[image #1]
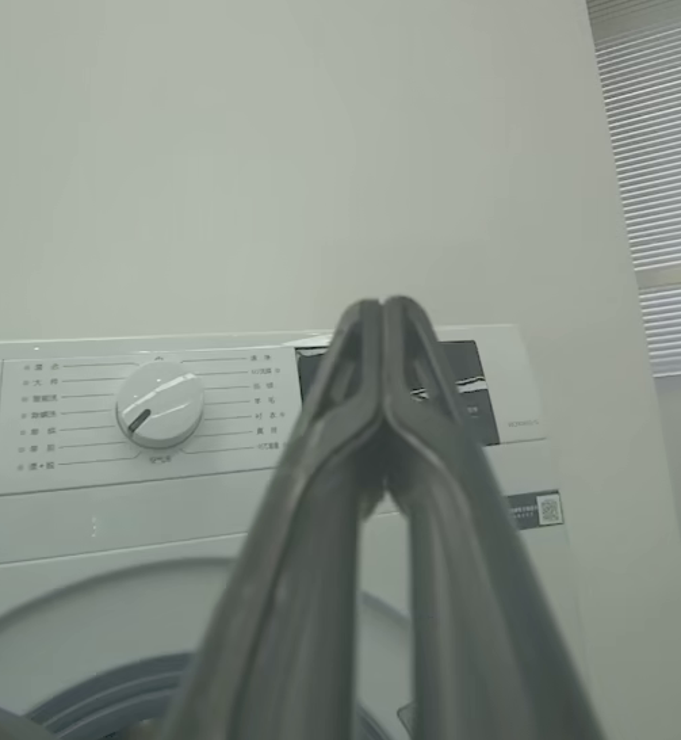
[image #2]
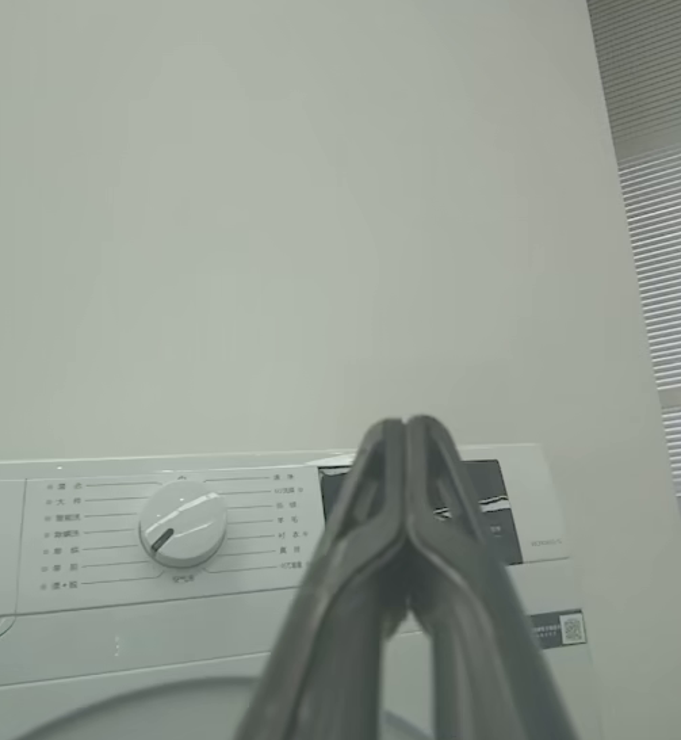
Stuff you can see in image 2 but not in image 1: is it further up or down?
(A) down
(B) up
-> (B)
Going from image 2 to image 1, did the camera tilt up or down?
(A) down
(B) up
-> (A)
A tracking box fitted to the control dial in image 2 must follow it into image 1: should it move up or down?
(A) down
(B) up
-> (B)
